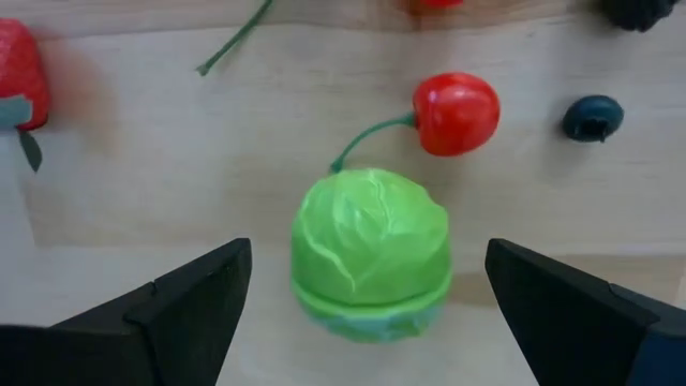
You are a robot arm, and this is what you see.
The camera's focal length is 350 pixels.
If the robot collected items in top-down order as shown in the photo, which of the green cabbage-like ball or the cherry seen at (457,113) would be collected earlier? the cherry
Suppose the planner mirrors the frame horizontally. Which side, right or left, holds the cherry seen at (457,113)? left
